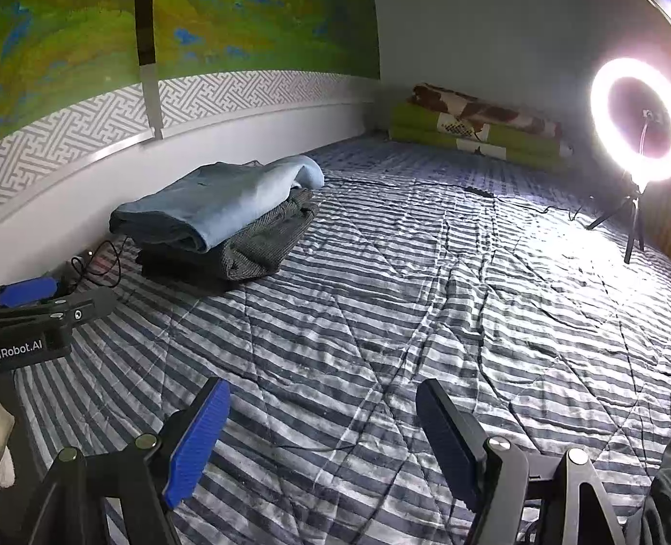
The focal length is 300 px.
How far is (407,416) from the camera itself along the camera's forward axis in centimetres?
22.2

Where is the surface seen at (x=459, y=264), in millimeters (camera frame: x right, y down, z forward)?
(181, -15, 407)

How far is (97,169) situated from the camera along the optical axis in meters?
0.490

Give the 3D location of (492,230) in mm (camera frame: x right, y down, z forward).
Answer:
(293, -82, 493)

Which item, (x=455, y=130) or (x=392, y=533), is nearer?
(x=392, y=533)

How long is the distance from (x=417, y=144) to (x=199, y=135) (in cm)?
101.3

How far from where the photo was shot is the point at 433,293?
356 mm

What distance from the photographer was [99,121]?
432 millimetres

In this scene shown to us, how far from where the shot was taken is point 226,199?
0.333m

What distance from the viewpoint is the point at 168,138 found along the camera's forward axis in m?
0.648

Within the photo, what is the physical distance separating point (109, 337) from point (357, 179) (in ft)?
2.207

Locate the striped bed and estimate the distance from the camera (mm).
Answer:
(393, 330), 310 mm

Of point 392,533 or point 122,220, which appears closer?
point 392,533

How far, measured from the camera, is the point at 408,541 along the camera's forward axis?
5.15 inches

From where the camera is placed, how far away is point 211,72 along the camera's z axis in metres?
0.628

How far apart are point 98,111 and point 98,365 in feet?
1.794

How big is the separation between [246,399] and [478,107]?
1487 mm
